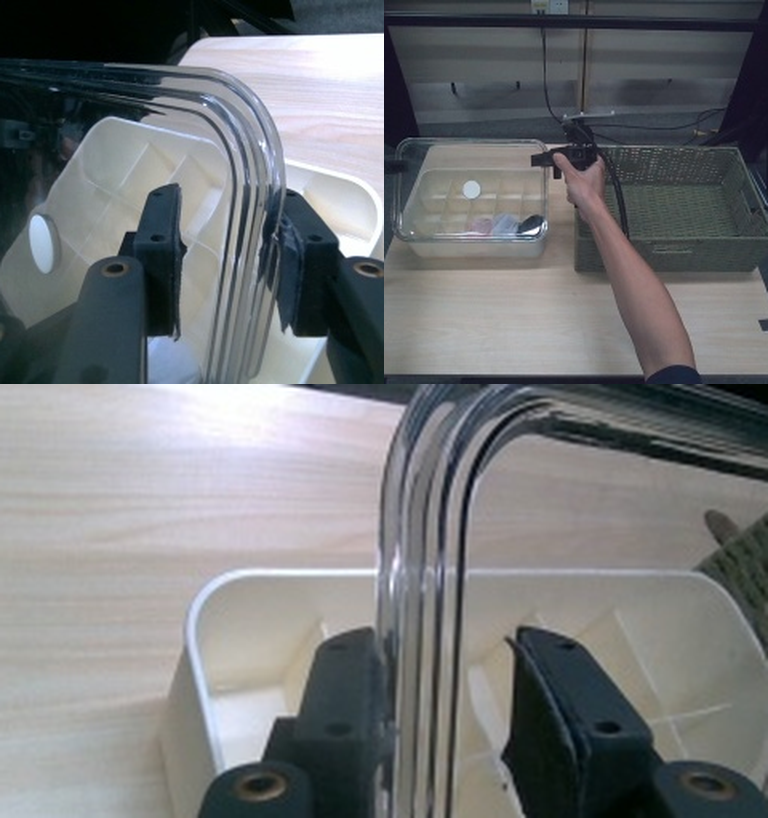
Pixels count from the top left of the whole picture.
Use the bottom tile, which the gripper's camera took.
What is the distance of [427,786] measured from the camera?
0.296 feet

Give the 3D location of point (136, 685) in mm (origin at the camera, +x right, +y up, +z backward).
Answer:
(-96, -33, -249)

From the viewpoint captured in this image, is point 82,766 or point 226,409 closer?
point 82,766

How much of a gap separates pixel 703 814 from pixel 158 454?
0.983 feet

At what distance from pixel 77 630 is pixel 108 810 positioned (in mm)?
71

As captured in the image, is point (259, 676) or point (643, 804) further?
point (259, 676)

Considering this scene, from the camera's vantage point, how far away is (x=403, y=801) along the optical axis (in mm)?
89

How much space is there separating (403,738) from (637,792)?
32 mm

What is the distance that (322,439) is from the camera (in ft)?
1.221

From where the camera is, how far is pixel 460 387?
93mm

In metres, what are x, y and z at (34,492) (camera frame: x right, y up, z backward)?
(-0.145, 0.045, -0.271)

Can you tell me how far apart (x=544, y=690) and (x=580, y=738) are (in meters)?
0.011

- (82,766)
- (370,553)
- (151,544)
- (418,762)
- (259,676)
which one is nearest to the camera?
(418,762)

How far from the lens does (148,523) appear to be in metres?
0.289

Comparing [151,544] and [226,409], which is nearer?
[151,544]

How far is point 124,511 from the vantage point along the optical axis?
28.7 cm

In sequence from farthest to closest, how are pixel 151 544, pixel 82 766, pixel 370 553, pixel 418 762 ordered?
pixel 370 553, pixel 151 544, pixel 82 766, pixel 418 762

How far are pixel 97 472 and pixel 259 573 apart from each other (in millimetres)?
131

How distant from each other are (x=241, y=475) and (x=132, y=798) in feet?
0.558

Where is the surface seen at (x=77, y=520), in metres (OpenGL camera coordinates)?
(-0.129, 0.034, -0.273)

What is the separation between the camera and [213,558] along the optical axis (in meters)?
0.296

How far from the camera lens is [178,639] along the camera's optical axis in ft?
0.874

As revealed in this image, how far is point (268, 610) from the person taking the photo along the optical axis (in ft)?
0.733
